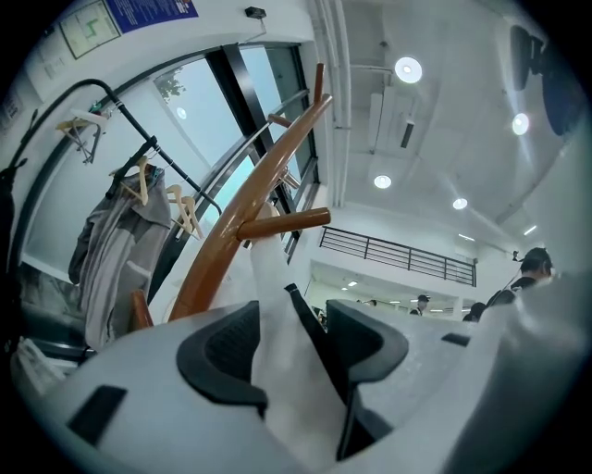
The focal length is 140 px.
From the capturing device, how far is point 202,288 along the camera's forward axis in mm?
106

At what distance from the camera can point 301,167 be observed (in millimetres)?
2922

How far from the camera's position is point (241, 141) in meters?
1.19

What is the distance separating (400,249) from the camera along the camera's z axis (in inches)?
157.91

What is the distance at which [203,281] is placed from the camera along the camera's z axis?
10.8 centimetres

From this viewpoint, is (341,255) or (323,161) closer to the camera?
(323,161)

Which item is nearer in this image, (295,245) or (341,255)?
(295,245)

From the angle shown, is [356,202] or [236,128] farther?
[356,202]

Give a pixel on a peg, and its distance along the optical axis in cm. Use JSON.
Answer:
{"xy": [281, 221], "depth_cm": 13.1}

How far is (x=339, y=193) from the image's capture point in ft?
15.31

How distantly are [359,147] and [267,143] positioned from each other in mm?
3147

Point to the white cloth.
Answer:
(277,380)

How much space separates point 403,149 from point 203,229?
4.58 m

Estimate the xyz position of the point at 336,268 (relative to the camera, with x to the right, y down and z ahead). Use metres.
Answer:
(1.365, 1.146, 4.448)

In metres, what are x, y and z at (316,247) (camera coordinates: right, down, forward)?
(0.735, 0.447, 4.648)

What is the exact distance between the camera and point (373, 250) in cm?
420.8

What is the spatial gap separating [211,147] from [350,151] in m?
3.83

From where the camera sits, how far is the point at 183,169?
80.7 cm

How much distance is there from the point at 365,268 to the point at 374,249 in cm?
72.0
